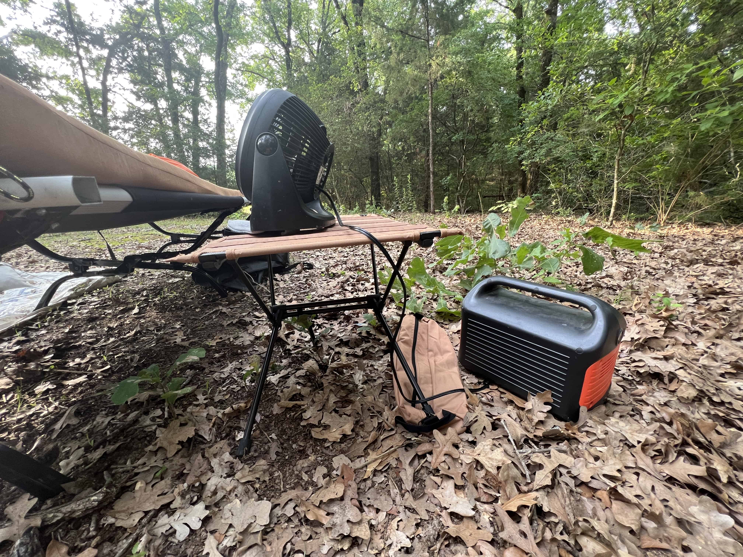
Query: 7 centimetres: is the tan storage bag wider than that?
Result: Yes
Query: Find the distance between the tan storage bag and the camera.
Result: 67.8 centimetres
